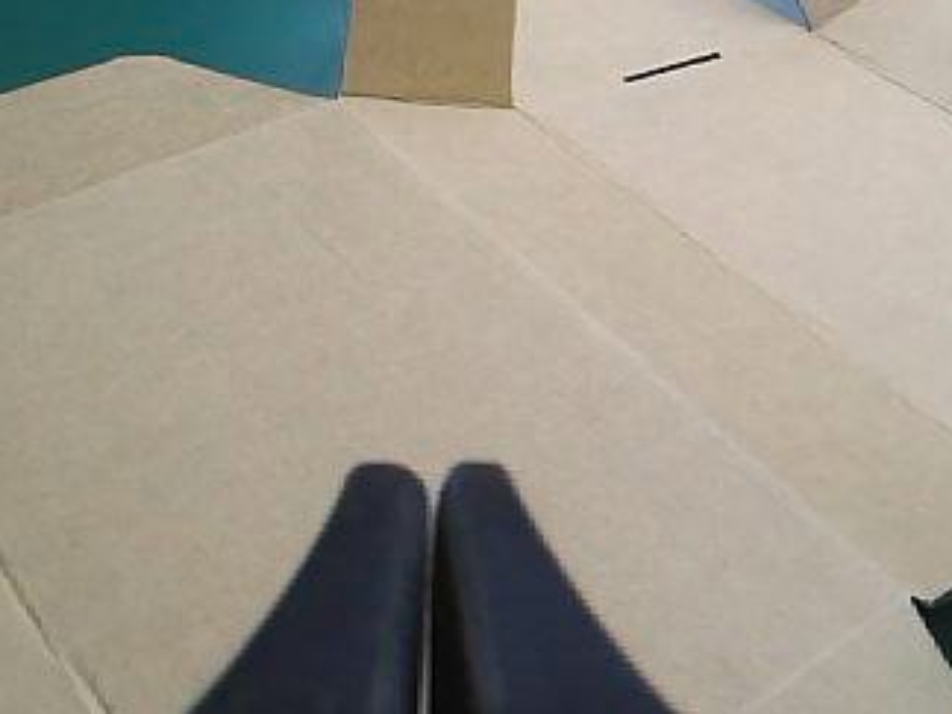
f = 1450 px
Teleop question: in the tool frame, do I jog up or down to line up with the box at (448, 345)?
down
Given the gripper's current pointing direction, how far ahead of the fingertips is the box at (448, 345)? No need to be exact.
32 cm
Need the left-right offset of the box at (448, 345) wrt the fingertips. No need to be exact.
1 cm right
